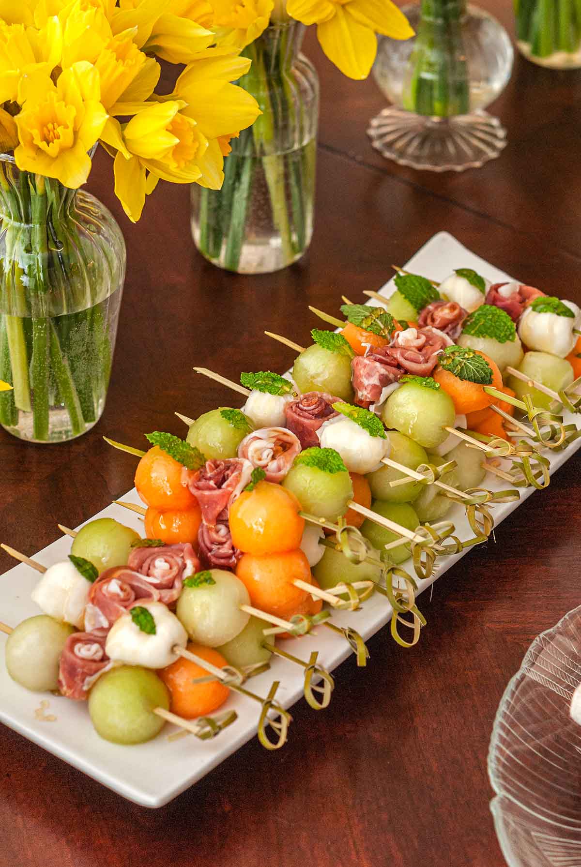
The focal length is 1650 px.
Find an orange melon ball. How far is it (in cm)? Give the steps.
Position in the image: (275, 581)
Opposite edges: (238, 565), (307, 595)
Size in the image = √((307 − 238)² + (595 − 565)²) = 75 px
True size ≈ 2.6 cm
Depth = focal length × true size ÷ size in the image = 1650 × 2.6 ÷ 75 = 57.2 cm
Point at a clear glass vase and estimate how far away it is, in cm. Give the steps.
Position in the image: (267, 165)
Opposite edges: (242, 272), (296, 22)
Size in the image = √((296 − 242)² + (272 − 22)²) = 256 px
True size ≈ 11.8 cm
Depth = focal length × true size ÷ size in the image = 1650 × 11.8 ÷ 256 = 76.1 cm
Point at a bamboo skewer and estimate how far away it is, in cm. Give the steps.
Position in the image: (223, 380)
Opposite edges: (193, 368), (249, 391)
Size in the image = √((249 − 193)² + (391 − 368)²) = 61 px
True size ≈ 2.4 cm
Depth = focal length × true size ÷ size in the image = 1650 × 2.4 ÷ 61 = 64.9 cm
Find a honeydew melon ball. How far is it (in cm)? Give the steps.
Position in the image: (128, 705)
Opposite edges: (100, 736), (155, 674)
Size in the image = √((155 − 100)² + (736 − 674)²) = 83 px
True size ≈ 2.7 cm
Depth = focal length × true size ÷ size in the image = 1650 × 2.7 ÷ 83 = 53.7 cm
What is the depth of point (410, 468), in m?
0.618
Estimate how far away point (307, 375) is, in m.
0.644
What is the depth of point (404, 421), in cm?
62.4
